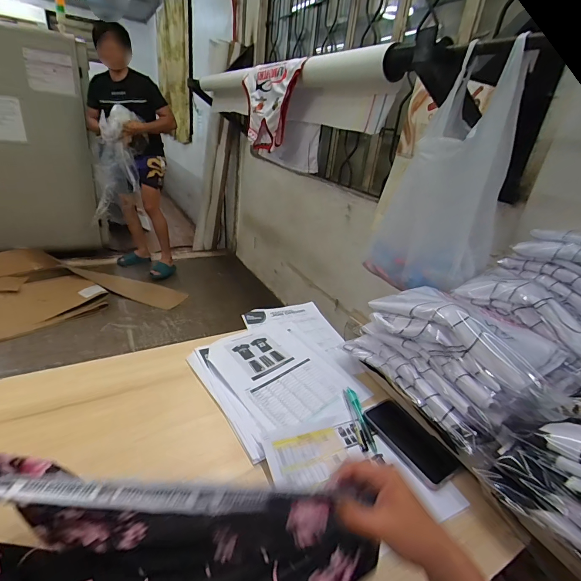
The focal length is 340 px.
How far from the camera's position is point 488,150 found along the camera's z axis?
2.249ft

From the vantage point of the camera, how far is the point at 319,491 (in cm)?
31.8

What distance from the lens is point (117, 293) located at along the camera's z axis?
2.20m

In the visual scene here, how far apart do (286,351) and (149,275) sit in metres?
2.13

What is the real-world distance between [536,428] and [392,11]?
1.71 m

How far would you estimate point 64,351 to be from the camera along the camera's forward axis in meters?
1.71

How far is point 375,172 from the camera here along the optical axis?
5.329ft

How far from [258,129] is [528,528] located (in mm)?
1554

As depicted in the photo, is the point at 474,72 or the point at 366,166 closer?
the point at 474,72

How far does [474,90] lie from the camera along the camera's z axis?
1.16 metres

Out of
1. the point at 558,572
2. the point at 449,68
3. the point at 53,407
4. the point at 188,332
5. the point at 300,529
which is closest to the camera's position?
the point at 300,529

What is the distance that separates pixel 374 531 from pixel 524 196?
106.1 centimetres

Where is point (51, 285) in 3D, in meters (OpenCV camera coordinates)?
(-1.538, -0.029, 2.198)

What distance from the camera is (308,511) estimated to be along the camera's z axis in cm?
33.1

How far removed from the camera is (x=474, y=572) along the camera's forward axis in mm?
299

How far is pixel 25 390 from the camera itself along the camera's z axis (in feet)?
1.98

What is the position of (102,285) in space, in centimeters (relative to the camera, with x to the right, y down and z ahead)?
(-122.0, -3.5, 222.0)

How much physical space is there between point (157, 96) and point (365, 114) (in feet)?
5.83

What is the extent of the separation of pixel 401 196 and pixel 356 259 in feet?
2.83

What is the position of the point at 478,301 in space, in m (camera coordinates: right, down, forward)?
(0.388, 0.022, 0.705)

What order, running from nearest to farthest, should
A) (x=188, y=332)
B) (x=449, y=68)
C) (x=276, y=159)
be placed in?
1. (x=449, y=68)
2. (x=276, y=159)
3. (x=188, y=332)

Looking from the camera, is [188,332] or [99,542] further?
[188,332]

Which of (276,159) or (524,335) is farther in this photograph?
(276,159)
